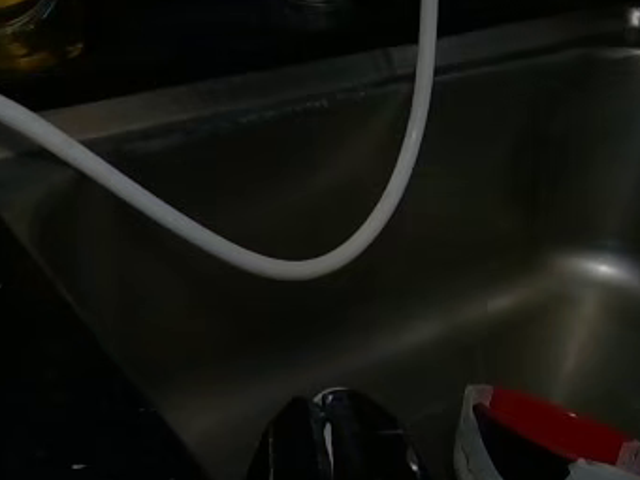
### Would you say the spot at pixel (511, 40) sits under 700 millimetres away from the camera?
Yes

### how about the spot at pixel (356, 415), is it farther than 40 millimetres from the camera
Yes

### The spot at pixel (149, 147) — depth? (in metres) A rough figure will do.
0.37 metres

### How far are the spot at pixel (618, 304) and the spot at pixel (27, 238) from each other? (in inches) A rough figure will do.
18 inches

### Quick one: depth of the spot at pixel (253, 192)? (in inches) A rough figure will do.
16 inches

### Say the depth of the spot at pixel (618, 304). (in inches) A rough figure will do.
23 inches

